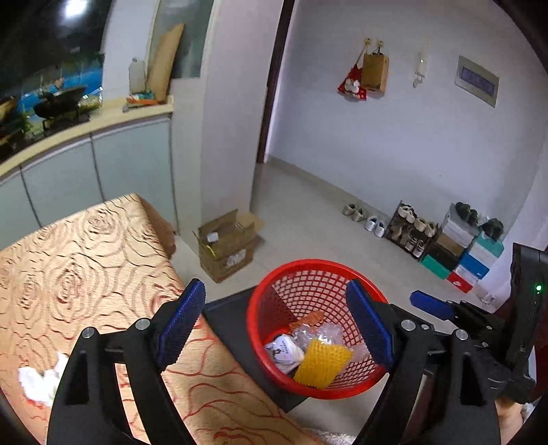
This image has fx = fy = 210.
What's the depth to point (313, 167)?
The camera is separated from point (313, 167) by 2.04 m.
Distance of point (213, 75) relative to point (192, 192)?
Point (213, 75) lies at a distance from point (192, 192) of about 0.51 m.
Determine whether point (304, 205) or point (213, 75) is closer to the camera.
Looking at point (304, 205) and point (213, 75), the camera sits closer to point (213, 75).
how far point (304, 205) from point (393, 166)
The distance from point (304, 205) to point (393, 166) is 0.83 m.
camera to point (393, 166) distance pls
The depth of point (393, 166) is 1.50 m.
